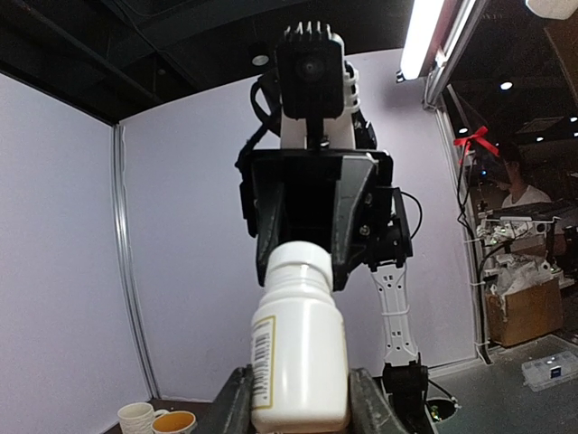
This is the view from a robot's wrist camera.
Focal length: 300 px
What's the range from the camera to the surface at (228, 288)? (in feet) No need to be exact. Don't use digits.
three feet
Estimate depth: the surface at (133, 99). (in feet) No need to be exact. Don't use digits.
nine feet
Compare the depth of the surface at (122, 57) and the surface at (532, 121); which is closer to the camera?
the surface at (122, 57)
